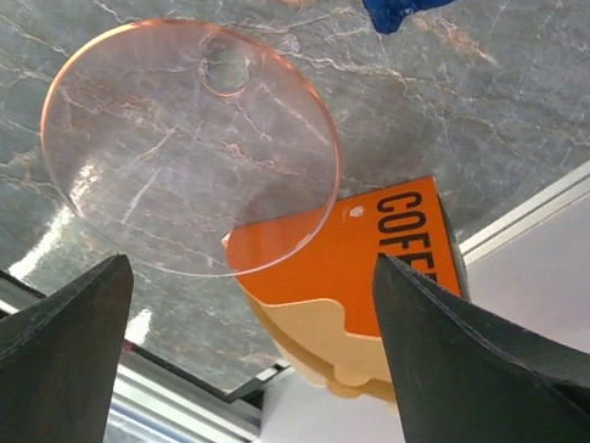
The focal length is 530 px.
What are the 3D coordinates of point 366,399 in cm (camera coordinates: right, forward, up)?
(5.5, 41.6, -13.8)

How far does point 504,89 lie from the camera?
0.277 m

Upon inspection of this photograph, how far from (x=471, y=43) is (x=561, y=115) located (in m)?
0.067

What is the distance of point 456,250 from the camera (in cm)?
28.2

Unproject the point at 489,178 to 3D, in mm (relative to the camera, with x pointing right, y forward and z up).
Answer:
(112, 312, 25)

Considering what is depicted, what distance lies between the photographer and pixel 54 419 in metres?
0.091

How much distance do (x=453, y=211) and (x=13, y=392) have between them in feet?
0.948

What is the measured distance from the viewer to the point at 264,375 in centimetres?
47.4

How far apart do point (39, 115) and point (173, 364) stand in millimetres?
242

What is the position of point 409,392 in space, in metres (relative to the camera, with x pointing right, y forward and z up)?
(0.025, 0.118, -0.037)

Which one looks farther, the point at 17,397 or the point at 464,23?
the point at 464,23

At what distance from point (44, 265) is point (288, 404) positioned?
0.254 m

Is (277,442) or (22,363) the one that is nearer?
(22,363)

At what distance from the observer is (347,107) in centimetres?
28.6

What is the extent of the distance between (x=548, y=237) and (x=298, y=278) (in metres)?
0.166

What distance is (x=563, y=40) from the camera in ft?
0.851

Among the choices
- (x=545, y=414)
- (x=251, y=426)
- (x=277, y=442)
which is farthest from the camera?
(x=251, y=426)

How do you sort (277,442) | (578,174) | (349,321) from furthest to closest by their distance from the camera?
(277,442) → (578,174) → (349,321)

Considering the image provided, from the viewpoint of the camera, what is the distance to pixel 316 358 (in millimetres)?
269

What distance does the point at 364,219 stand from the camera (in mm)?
294

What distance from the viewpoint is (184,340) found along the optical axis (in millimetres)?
422

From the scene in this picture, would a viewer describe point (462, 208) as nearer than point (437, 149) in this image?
No

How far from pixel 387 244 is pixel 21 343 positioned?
0.208 metres
